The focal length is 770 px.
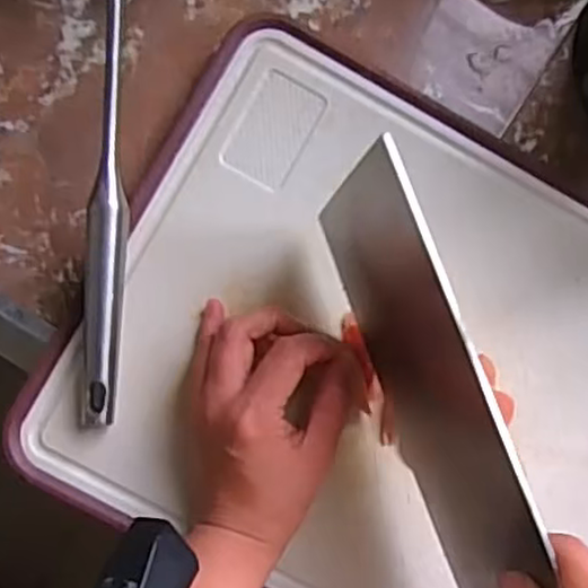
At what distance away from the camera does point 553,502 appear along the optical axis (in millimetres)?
439

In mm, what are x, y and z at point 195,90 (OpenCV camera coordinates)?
(-56, -116, 466)

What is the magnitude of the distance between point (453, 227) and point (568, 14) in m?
0.16

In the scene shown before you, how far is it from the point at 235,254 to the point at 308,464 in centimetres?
13.0

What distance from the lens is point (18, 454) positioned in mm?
422

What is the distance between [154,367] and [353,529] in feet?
0.48

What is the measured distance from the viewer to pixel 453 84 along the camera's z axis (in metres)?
0.49

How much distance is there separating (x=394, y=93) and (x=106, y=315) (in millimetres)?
213

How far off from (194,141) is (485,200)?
0.17 meters

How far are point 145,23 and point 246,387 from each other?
237mm

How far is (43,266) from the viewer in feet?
1.51

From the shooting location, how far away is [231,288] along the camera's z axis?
445 millimetres

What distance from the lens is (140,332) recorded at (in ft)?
1.41

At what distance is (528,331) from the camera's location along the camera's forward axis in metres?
0.46

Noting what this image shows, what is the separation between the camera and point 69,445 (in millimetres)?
428

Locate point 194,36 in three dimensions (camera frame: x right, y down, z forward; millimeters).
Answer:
(-58, -152, 483)

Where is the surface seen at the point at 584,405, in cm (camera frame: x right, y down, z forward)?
(17.5, 6.8, 45.3)

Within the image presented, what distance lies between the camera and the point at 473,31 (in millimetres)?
495
